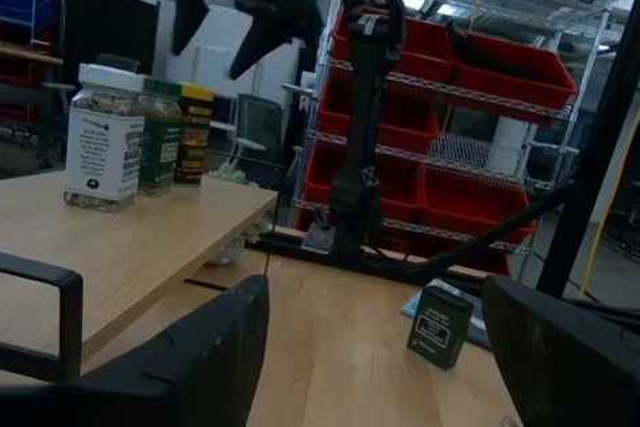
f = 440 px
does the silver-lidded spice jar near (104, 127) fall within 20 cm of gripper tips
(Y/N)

N.

